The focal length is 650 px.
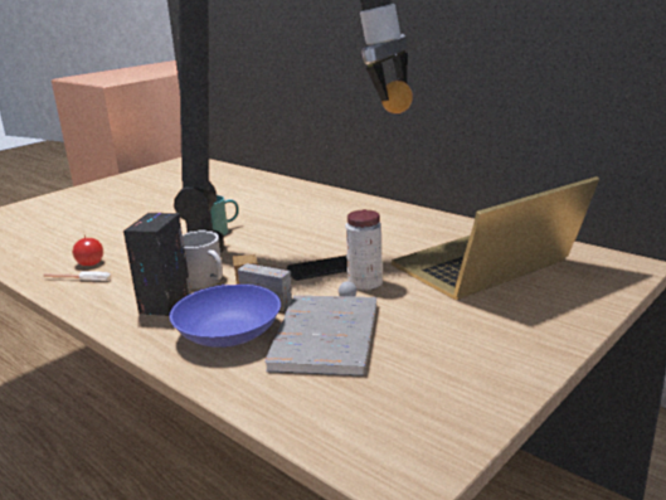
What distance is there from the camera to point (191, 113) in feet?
4.34

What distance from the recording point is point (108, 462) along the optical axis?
1.74 m

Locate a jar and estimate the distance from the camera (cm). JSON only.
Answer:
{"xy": [364, 250], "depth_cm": 121.2}

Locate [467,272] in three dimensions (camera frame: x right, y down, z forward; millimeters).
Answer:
(240, 40, 1163)

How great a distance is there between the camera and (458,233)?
149.5 cm

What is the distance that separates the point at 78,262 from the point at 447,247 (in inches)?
31.33

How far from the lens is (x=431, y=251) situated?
1.38 meters

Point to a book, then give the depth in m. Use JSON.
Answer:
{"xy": [324, 336], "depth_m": 1.066}

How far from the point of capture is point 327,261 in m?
1.37

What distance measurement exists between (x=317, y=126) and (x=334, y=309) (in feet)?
2.67

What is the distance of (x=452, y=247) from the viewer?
1.39 metres

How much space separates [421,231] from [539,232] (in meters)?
0.35

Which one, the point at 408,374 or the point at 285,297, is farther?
the point at 285,297

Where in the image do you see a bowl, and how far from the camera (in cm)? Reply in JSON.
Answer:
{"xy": [225, 314], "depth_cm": 117.5}

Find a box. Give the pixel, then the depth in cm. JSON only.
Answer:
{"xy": [158, 262], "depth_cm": 115.3}

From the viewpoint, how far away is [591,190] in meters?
1.23

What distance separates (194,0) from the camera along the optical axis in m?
1.24

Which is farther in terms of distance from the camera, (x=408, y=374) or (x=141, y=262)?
(x=141, y=262)

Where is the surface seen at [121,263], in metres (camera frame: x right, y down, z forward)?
(-0.464, 0.030, 1.430)

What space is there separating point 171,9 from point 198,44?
94.3cm

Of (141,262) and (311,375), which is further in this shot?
(141,262)
